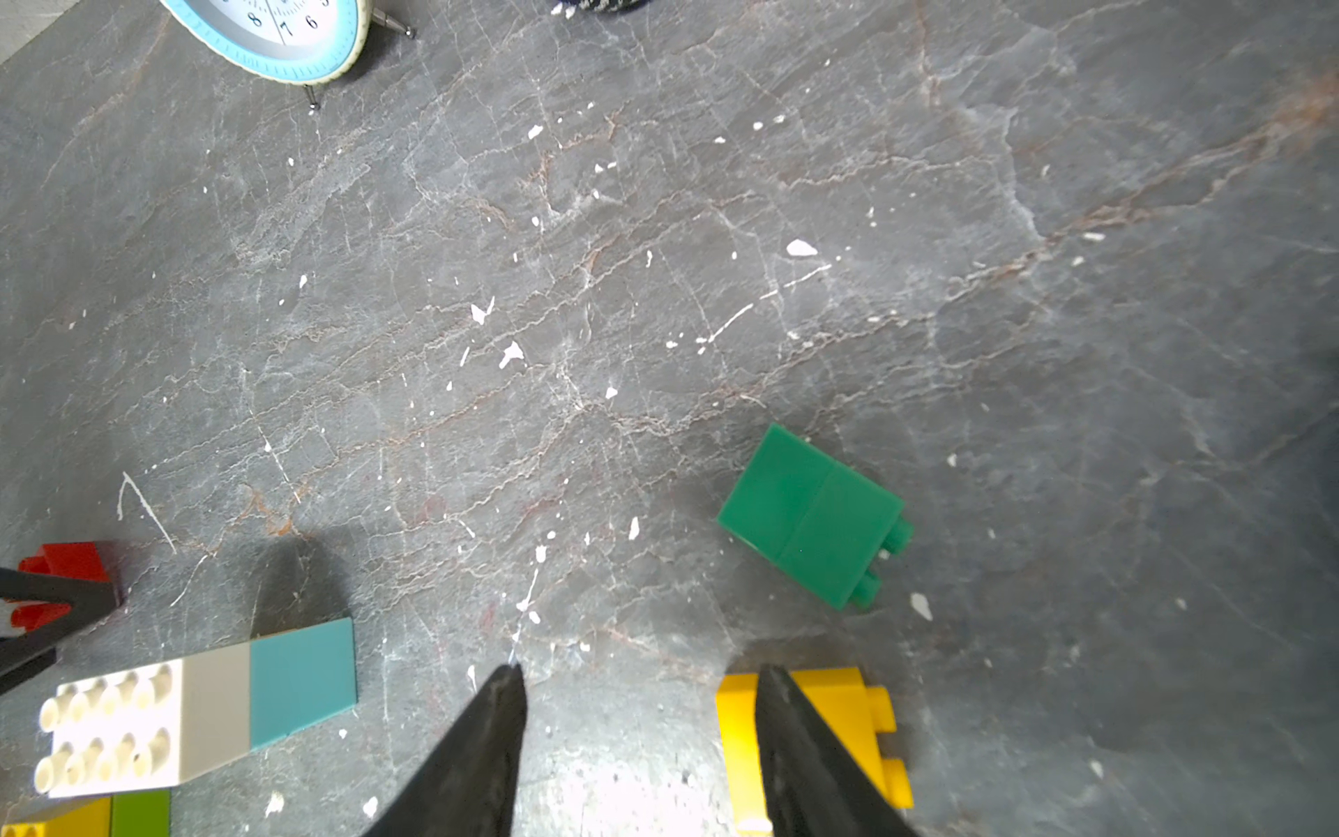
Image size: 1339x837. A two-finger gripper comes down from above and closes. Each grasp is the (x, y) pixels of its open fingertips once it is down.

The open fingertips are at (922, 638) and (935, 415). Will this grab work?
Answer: No

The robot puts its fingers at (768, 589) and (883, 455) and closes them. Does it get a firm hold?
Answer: Yes

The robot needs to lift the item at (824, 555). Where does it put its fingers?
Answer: [[765, 601], [864, 432]]

